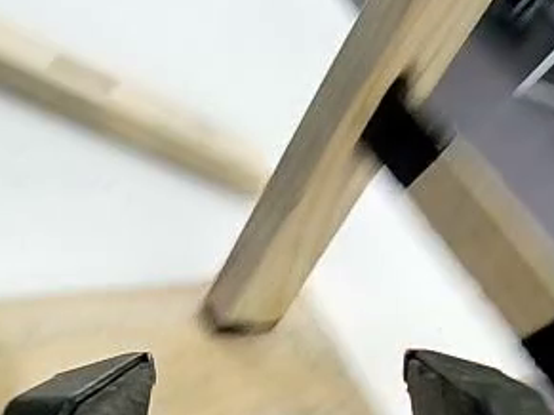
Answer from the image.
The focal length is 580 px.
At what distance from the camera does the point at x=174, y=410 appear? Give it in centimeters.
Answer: 20.8 cm
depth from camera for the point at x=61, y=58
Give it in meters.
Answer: 0.333 m
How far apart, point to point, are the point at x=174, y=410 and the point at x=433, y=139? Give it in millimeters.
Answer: 132 mm
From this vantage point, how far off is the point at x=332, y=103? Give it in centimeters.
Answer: 20.6 cm
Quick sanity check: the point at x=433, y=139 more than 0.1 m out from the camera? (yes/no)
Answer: yes
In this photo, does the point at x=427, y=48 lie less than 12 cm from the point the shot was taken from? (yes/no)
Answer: no
